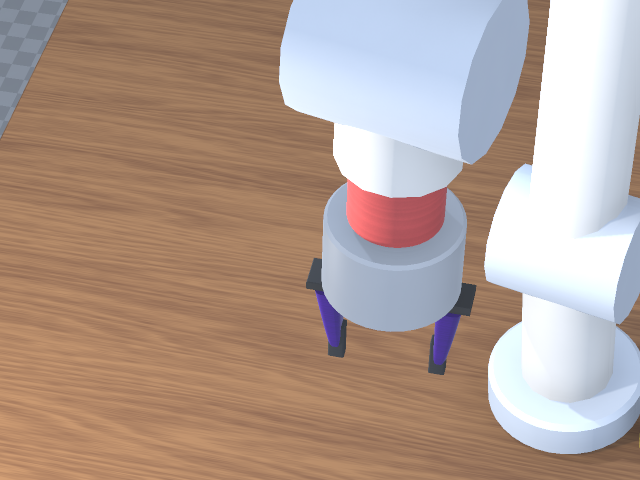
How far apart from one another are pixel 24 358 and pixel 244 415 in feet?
0.618

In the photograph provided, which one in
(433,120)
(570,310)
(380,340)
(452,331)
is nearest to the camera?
(433,120)

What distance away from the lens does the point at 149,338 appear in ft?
6.167

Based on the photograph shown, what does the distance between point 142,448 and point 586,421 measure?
34.0cm

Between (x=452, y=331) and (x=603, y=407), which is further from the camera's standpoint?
(x=603, y=407)

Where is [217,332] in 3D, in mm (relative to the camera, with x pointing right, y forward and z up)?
(-82, 1881, -74)

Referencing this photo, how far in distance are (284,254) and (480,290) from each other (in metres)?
0.166

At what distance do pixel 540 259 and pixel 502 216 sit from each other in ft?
0.134

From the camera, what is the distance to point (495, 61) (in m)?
1.175

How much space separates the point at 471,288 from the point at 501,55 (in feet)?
0.590

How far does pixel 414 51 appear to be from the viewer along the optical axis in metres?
1.149

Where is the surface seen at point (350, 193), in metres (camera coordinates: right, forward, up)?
(0.016, 1.256, 0.025)

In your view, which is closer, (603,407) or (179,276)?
(603,407)

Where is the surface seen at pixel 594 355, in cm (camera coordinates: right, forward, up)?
(20.3, 173.7, -8.5)

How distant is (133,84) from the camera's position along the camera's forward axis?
2083 millimetres

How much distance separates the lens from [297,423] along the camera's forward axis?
1.814 metres

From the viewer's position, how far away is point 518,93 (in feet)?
6.730

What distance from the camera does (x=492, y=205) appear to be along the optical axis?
1.961m

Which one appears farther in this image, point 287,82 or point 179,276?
point 179,276

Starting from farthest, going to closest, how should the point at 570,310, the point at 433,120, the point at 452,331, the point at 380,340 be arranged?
1. the point at 380,340
2. the point at 570,310
3. the point at 452,331
4. the point at 433,120

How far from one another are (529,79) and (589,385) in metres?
0.393

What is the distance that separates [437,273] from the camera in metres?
1.266

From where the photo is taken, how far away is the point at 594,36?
1545 millimetres
